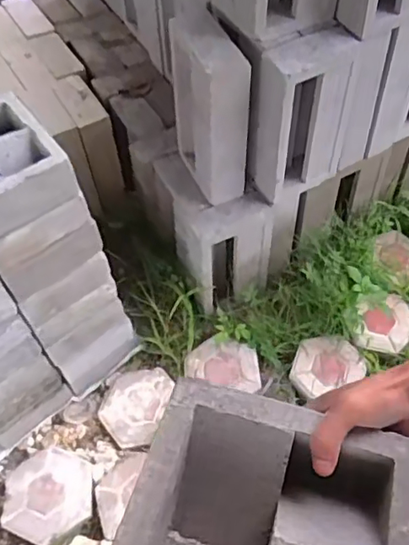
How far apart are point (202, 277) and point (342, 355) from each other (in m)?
0.45

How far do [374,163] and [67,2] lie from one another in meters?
1.04

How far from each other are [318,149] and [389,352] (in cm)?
62.0

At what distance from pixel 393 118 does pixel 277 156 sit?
0.39 m

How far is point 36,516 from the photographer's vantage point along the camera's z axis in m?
1.37

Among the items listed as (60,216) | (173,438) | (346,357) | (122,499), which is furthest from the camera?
(346,357)

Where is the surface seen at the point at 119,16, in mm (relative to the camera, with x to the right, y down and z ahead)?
(-251, -782, 1743)

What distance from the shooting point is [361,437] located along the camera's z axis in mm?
429

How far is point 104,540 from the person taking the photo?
134.9 centimetres

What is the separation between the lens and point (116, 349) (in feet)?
5.04

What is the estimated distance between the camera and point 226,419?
440 millimetres

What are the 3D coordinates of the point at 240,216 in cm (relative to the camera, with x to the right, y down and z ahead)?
(9.3, -13.9, 136.9)

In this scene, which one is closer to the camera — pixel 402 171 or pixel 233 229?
pixel 233 229

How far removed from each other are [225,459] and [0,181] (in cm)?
69.2

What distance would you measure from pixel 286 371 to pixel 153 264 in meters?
0.47

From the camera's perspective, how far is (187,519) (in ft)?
1.46

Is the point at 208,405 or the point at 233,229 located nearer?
the point at 208,405

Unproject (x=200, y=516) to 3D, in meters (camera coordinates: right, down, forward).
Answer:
(-0.001, 0.186, 0.443)

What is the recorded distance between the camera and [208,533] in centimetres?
44.0

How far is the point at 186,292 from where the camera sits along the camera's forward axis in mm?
1571

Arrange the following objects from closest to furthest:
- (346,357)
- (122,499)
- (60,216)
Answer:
1. (60,216)
2. (122,499)
3. (346,357)

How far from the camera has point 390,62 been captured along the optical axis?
126.3 centimetres

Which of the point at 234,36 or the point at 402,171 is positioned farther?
the point at 402,171
